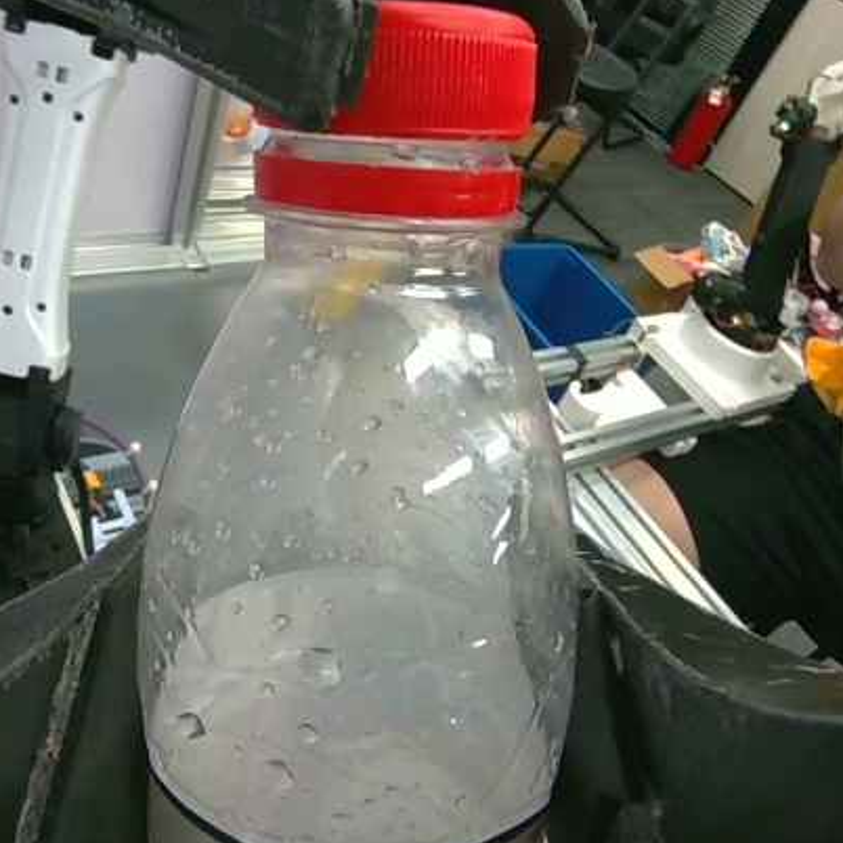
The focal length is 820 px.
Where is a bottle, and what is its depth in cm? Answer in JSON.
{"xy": [359, 607], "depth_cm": 8.6}
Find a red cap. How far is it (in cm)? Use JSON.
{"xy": [447, 66], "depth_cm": 8.0}
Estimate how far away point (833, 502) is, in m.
0.90
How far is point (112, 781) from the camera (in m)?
0.09
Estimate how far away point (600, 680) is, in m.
0.09
